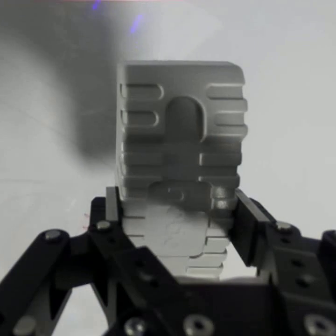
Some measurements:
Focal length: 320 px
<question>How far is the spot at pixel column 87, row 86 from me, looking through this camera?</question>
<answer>30.5 cm</answer>
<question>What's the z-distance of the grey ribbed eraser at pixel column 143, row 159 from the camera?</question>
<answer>14.3 cm</answer>
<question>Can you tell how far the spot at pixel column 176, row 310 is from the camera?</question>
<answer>7.7 cm</answer>
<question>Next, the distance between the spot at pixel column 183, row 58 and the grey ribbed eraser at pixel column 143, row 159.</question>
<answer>23.0 cm</answer>
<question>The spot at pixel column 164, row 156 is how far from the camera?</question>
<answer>14.5 cm</answer>
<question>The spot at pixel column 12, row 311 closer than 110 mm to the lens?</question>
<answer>yep</answer>
